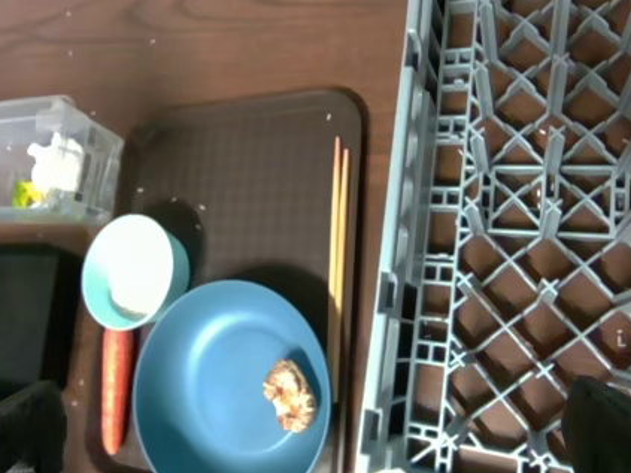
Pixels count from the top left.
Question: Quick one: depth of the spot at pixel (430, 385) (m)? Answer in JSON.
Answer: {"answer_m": 0.402}

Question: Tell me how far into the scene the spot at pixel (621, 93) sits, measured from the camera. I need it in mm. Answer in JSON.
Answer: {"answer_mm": 389}

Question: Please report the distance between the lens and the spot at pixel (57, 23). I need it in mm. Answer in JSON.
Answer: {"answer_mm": 713}

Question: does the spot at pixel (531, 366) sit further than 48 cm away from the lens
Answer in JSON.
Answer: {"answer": false}

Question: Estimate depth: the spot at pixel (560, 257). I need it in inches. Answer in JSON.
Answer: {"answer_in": 15.1}

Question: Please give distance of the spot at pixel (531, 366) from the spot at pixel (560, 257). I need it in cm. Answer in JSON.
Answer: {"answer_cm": 8.9}

